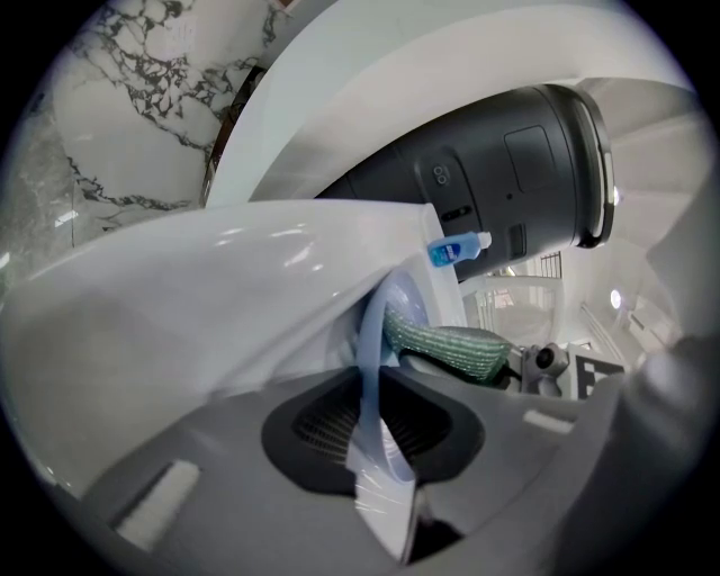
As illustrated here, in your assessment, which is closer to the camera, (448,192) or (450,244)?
(450,244)

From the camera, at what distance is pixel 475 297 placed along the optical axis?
26.95 inches

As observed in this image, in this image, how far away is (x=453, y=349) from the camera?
0.355ft

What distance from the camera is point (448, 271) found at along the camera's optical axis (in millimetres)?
351

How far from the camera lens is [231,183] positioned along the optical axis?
13.04 inches

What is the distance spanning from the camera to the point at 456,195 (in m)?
0.390

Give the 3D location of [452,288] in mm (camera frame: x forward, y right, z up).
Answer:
(361, 204, -8)

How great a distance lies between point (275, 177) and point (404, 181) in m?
0.328

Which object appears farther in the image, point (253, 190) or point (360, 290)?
point (253, 190)

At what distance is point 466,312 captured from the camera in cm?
73.4

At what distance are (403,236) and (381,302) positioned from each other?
0.099 metres

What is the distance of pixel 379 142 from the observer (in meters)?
0.327

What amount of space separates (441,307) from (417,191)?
0.322 metres

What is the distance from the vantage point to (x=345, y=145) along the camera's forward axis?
29.8 centimetres

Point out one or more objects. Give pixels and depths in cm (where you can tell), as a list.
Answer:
- scrubber [450, 347]: 10.9 cm
- plate [374, 368]

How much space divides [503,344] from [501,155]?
0.474m

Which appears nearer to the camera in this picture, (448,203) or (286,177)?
(286,177)

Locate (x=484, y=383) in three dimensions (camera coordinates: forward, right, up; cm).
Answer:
(10.4, 9.4, -7.6)
